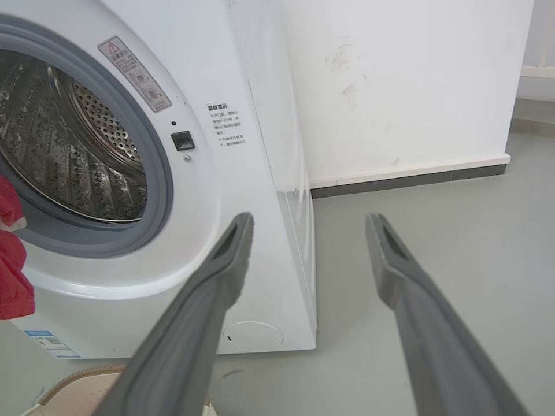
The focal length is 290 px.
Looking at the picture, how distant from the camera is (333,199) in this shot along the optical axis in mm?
1045

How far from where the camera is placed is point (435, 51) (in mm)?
747

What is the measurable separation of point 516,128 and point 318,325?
1228mm

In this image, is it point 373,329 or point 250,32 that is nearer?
point 250,32

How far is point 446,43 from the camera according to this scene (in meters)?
0.733

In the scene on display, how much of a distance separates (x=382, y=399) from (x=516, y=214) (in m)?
0.668

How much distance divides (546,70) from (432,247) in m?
1.111

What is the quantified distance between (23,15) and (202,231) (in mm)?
306

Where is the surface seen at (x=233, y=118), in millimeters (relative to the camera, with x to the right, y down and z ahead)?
(-47, -97, 313)

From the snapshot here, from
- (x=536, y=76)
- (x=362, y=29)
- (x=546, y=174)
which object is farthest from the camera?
(x=536, y=76)

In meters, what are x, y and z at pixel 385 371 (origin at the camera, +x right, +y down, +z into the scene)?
(0.206, 0.312, 0.526)

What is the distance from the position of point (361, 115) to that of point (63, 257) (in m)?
0.814

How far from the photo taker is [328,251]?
0.832 meters

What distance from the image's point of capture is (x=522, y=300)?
0.563 m

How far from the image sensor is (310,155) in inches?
38.51

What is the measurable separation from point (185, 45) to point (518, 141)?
1.333m

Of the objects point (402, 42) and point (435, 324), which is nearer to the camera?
point (435, 324)

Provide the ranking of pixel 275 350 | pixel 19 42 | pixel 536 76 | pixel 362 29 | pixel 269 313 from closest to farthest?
1. pixel 19 42
2. pixel 269 313
3. pixel 275 350
4. pixel 362 29
5. pixel 536 76

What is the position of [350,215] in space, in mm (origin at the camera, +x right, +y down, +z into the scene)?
(243, 25, 941)

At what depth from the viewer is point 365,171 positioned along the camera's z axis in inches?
38.66

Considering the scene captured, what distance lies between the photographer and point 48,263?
0.515 meters

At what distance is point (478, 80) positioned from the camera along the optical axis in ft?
2.522

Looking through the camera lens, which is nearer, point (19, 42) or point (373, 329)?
point (19, 42)
